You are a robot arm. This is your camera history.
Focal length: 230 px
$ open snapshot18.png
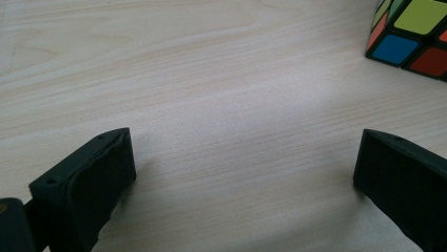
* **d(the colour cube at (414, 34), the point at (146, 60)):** 0.13 meters
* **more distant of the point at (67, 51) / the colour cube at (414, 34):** the point at (67, 51)
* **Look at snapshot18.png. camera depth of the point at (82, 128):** 0.11 meters
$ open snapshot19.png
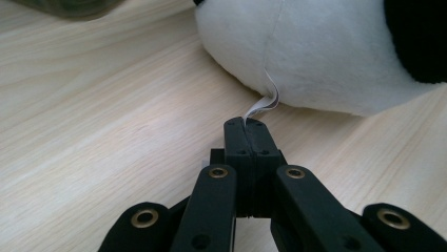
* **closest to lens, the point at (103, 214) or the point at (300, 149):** the point at (103, 214)
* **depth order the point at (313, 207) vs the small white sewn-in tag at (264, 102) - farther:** the small white sewn-in tag at (264, 102)
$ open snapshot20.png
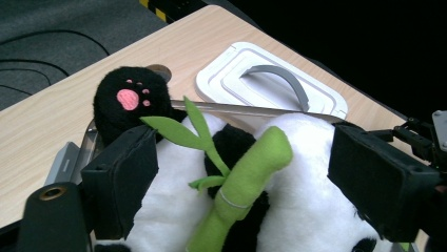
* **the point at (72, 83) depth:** 0.35 meters
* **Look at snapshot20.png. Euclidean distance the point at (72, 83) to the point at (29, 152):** 0.12 meters
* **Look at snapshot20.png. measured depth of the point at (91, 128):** 0.17 meters
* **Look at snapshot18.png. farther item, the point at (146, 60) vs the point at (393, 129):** the point at (146, 60)
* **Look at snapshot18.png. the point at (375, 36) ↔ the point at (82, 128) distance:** 0.15 meters
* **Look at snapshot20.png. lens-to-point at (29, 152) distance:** 0.28 meters
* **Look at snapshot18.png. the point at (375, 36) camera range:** 0.12 meters
